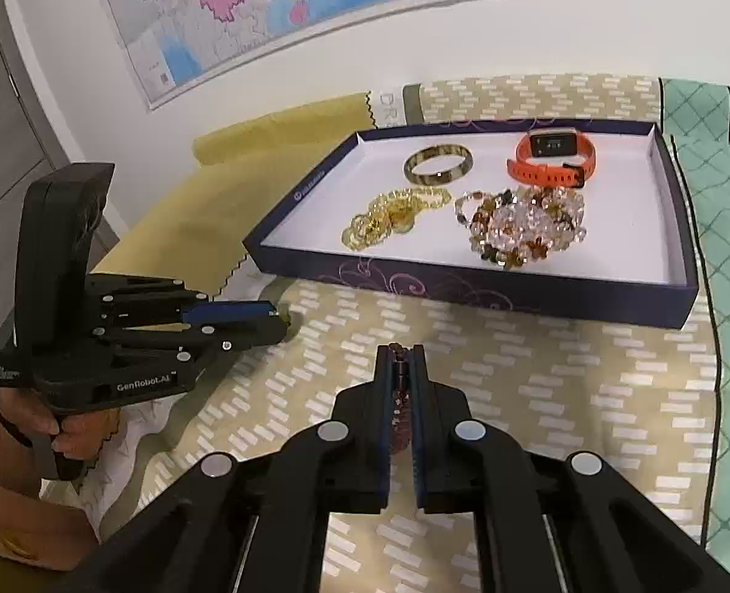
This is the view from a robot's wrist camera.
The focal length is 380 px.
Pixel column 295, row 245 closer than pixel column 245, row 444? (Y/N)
N
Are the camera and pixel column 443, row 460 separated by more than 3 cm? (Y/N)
Y
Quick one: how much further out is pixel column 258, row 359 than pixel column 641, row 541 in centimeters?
Roughly 19.6 cm farther from the camera.
